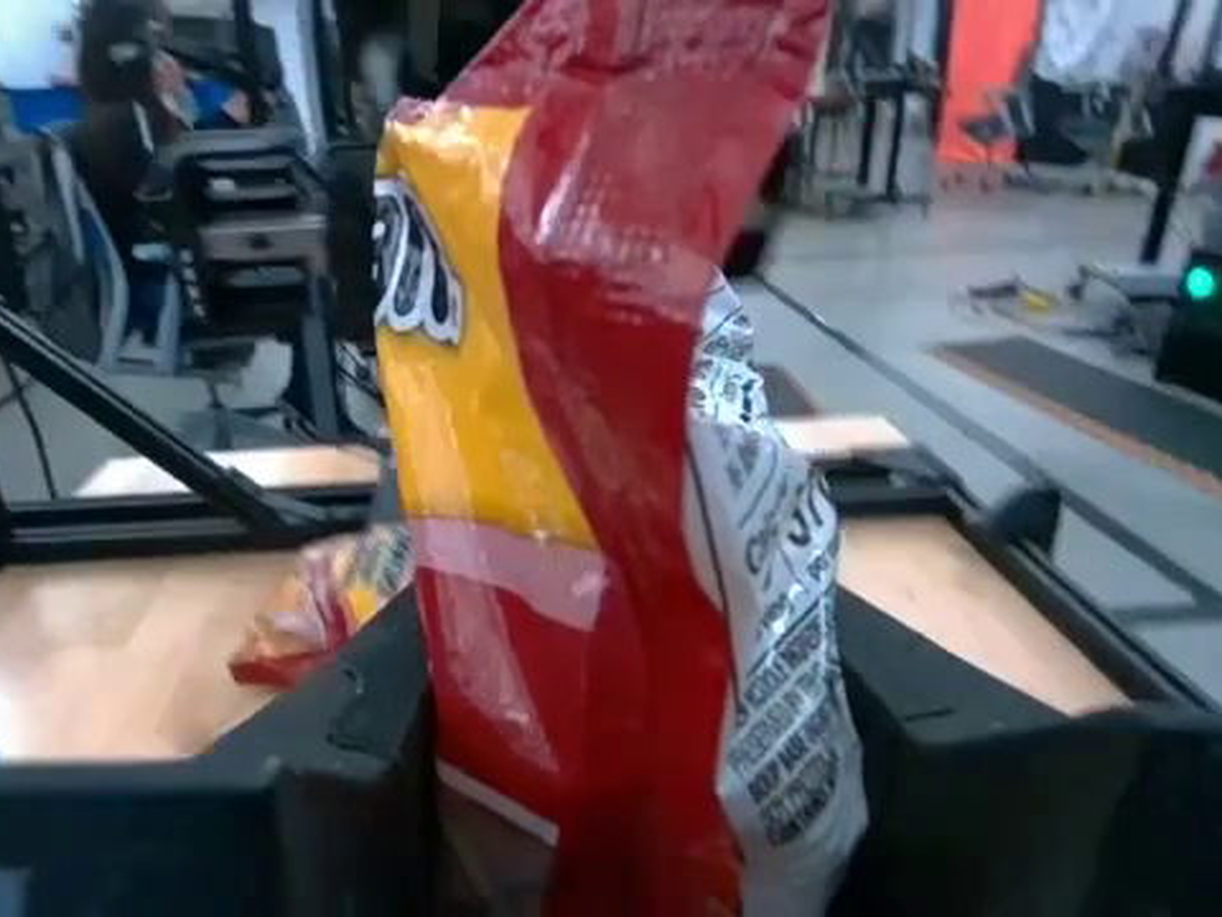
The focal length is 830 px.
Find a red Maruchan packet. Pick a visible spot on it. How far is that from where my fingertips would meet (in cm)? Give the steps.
Where the fingertips would meet: pixel (577, 599), depth ≈ 10.9 cm
Red Maruchan packet: pixel (627, 526), depth ≈ 6.5 cm
Forward = object depth − fingertip depth = 6.5 − 10.9 = -4.4 cm
Right of the fingertips ≈ 0.0 cm
Down from the fingertips ≈ -1.3 cm
Straight-line distance = √(forward² + right² + down²) = √((-4.4)² + 0.0² + (-1.3)²) = 4.6 cm
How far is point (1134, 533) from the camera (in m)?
2.243
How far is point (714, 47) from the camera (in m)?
0.066
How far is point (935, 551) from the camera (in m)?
0.569
